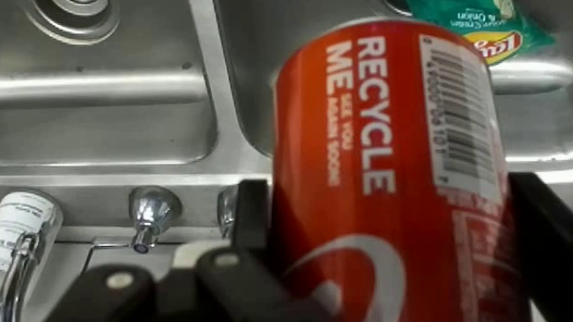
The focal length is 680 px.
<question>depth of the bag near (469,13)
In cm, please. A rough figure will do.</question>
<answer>64 centimetres</answer>
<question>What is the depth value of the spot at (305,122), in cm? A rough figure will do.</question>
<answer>15 centimetres</answer>
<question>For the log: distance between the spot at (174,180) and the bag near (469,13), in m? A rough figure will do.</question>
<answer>0.35 metres</answer>
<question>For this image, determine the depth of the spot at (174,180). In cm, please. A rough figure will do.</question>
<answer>73 centimetres</answer>
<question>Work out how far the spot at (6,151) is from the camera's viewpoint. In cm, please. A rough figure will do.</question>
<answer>77 centimetres</answer>
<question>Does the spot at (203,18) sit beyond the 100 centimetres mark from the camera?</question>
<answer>No</answer>
